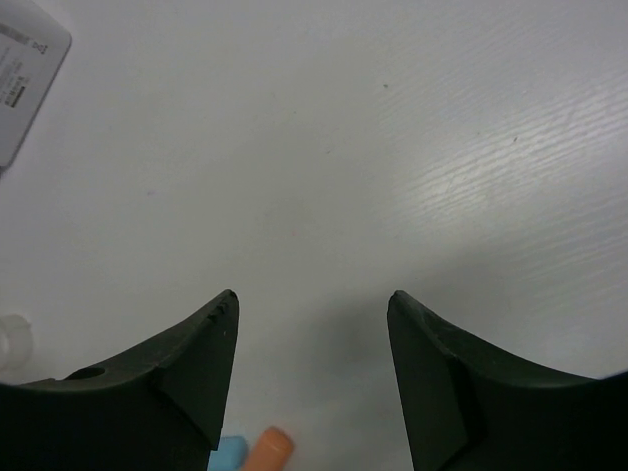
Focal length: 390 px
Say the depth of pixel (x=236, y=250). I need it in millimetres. 288 mm
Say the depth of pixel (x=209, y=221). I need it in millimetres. 296 mm
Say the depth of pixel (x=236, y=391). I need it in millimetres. 288 mm
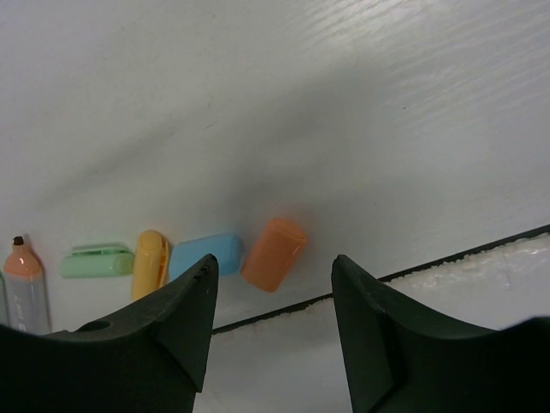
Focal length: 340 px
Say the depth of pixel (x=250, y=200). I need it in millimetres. 184 mm
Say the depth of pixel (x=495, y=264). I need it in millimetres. 170 mm
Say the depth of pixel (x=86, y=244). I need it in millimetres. 216 mm
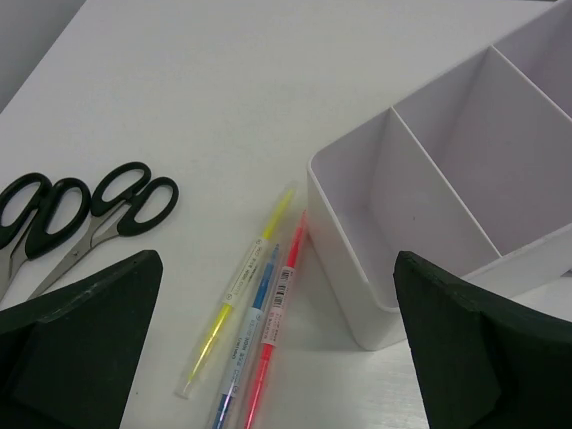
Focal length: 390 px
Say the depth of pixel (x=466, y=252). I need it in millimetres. 168 mm
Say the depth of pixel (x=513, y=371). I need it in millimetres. 70 mm
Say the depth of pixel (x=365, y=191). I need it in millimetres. 247 mm
